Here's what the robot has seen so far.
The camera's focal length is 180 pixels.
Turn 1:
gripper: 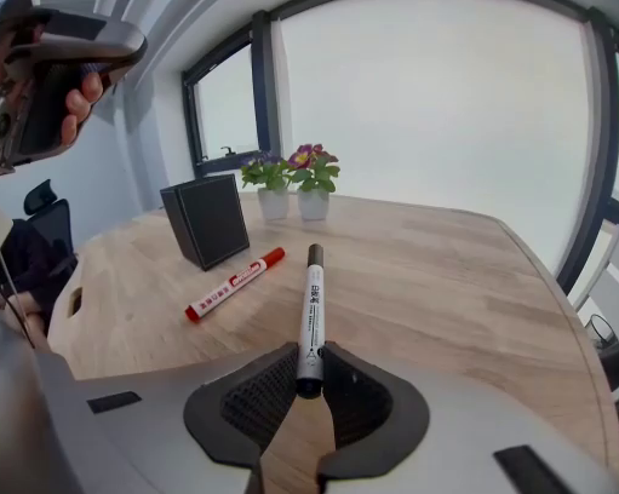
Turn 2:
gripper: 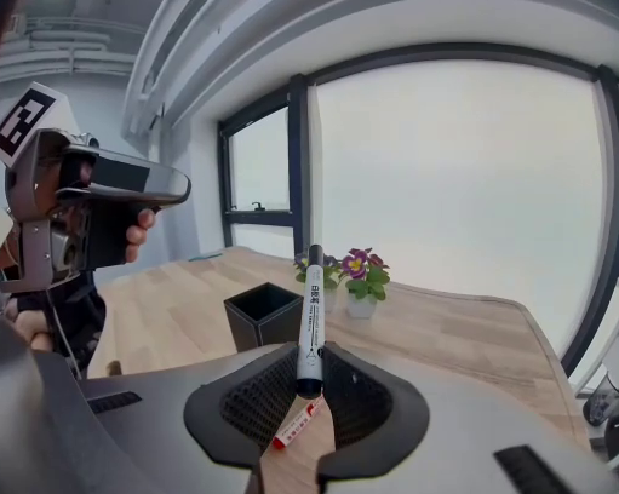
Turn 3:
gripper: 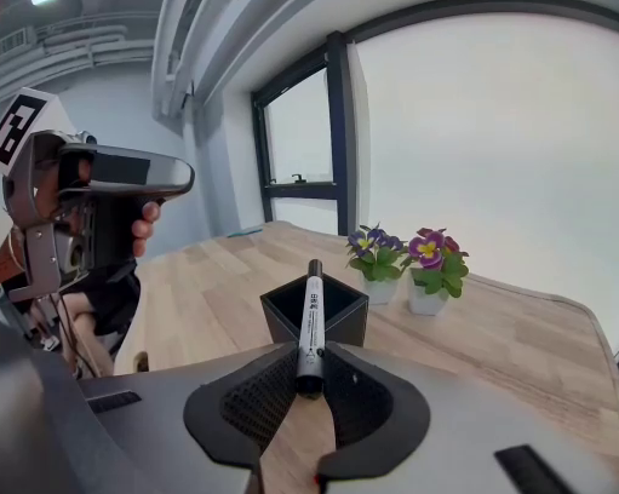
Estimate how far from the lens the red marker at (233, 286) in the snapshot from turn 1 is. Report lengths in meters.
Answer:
0.186
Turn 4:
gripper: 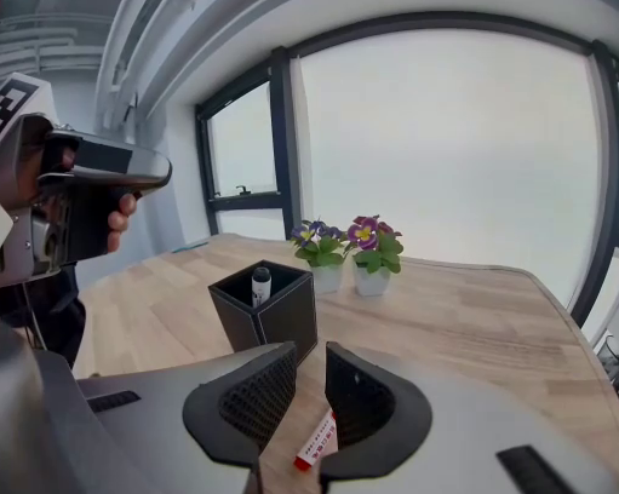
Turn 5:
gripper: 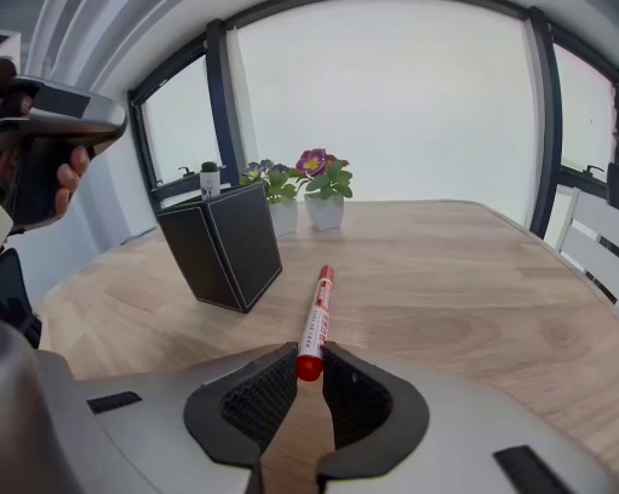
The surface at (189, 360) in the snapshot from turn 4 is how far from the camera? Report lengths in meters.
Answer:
0.209
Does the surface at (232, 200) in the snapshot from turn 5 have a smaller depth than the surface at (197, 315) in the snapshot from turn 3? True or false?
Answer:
True
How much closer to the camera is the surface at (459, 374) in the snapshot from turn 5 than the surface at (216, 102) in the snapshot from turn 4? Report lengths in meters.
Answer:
0.998
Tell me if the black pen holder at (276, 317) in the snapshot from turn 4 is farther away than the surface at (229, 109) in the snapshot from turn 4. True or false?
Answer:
False
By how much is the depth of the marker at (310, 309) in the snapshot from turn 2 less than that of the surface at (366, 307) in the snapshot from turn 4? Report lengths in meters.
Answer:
0.183
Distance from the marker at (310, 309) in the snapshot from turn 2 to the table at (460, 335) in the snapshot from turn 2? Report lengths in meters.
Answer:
0.373
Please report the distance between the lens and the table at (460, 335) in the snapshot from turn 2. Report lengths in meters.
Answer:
0.285
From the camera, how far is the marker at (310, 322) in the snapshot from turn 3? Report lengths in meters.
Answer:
0.117
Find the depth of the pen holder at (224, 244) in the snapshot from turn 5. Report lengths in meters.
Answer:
0.145
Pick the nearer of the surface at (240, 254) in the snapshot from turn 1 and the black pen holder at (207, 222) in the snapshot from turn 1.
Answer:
black pen holder at (207, 222) in the snapshot from turn 1
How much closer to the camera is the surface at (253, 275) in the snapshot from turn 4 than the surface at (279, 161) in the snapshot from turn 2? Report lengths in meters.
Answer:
1.019
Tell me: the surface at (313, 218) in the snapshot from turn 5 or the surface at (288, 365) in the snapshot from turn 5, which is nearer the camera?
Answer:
surface at (288, 365) in the snapshot from turn 5
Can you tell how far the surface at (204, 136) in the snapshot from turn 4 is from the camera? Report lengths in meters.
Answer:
1.256
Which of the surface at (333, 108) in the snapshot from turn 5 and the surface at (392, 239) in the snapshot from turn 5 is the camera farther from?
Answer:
surface at (333, 108) in the snapshot from turn 5
